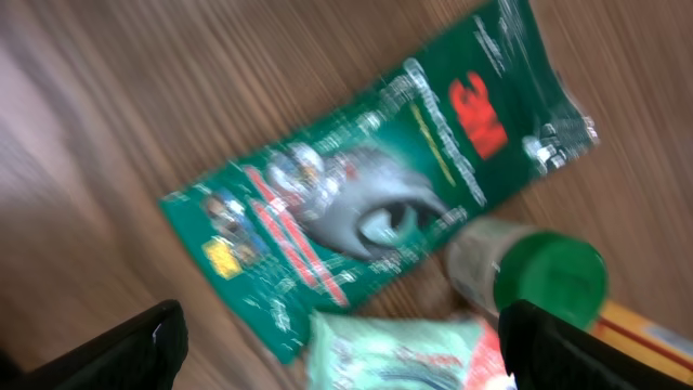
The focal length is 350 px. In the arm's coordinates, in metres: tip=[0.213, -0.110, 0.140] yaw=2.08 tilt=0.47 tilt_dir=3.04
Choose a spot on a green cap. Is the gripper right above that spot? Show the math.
Green cap: pixel (552, 272)
Where the gripper would land: (285, 230)
Offset right in the image ≈ 0.146 m
Offset up in the image ≈ -0.018 m
Image right, in the arm's axes = (cos(yaw), sin(yaw)) = (cos(2.08), sin(2.08)) = (-0.487, 0.873)
Image up, in the arm's axes = (-sin(yaw), cos(yaw)) = (-0.873, -0.487)
Move = offset right × image right + offset up × image up = 0.146 × (-0.487, 0.873) + (-0.018) × (-0.873, -0.487) = (-0.055, 0.136) m
Goal = tip + move = (0.213, -0.110) + (-0.055, 0.136) = (0.158, 0.026) m
Length of the move = √((-0.055)² + 0.136²) = 0.147 m
Lined up (within 0.02 m)? 0.147 ≥ 0.02, so no
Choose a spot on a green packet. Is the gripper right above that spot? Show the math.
Green packet: pixel (321, 215)
Where the gripper would land: (285, 230)
Offset right in the image ≈ 0.024 m
Offset up in the image ≈ 0.010 m
Image right, in the arm's axes = (cos(yaw), sin(yaw)) = (cos(2.08), sin(2.08)) = (-0.487, 0.873)
Image up, in the arm's axes = (-sin(yaw), cos(yaw)) = (-0.873, -0.487)
Move = offset right × image right + offset up × image up = 0.024 × (-0.487, 0.873) + 0.010 × (-0.873, -0.487) = (-0.020, 0.016) m
Goal = tip + move = (0.213, -0.110) + (-0.020, 0.016) = (0.193, -0.094) m
Length of the move = √((-0.020)² + 0.016²) = 0.026 m
Lined up (within 0.02 m)? 0.026 ≥ 0.02, so no
